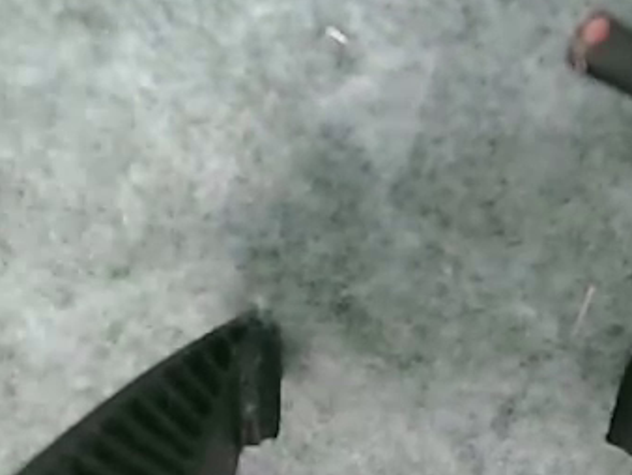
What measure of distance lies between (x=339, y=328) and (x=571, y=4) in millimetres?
53

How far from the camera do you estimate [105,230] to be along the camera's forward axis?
0.372 feet

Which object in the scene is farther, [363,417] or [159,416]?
[363,417]

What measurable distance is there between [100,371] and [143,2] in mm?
52

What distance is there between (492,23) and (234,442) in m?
0.062

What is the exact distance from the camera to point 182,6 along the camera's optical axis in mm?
102

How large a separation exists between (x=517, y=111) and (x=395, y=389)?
0.144 feet

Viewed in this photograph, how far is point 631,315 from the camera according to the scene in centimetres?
11.8

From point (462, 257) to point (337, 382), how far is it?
26mm

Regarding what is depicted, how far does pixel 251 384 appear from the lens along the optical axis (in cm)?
10.7

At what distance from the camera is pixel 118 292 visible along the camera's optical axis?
11.7 centimetres

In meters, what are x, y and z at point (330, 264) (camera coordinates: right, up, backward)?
(0.002, -0.004, -0.115)

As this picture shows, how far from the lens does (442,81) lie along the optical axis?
0.346ft

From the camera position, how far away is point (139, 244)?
0.114 meters

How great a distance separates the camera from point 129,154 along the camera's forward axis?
4.31 inches

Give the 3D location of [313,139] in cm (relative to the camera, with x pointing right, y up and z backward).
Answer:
(0.0, 1.3, -10.9)

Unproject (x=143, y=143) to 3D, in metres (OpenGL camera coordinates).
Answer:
(-0.022, 0.012, -0.109)

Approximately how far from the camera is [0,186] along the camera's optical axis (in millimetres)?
111

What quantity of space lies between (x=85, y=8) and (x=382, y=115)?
0.127 feet
